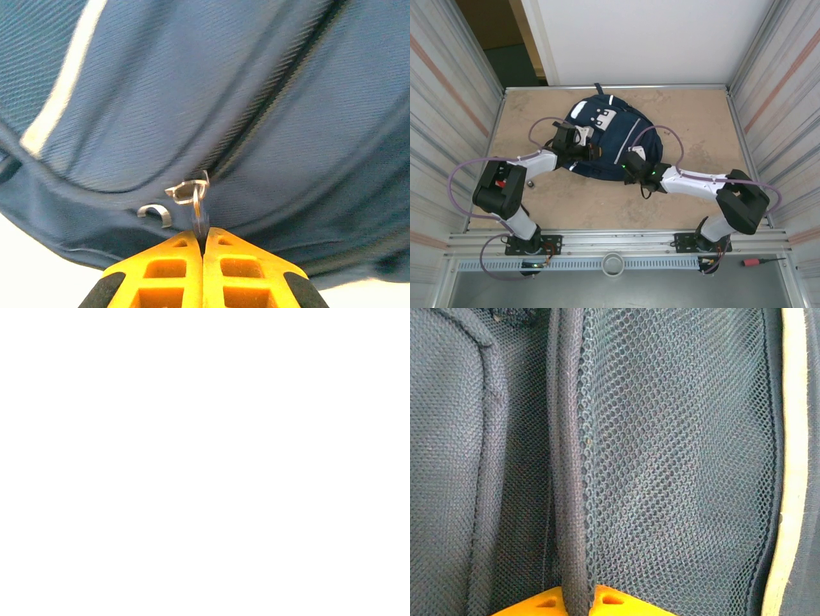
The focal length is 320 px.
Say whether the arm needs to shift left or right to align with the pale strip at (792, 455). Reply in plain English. Confirmed: right.
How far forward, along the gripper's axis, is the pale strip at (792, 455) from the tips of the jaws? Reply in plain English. That'd be 49 mm.
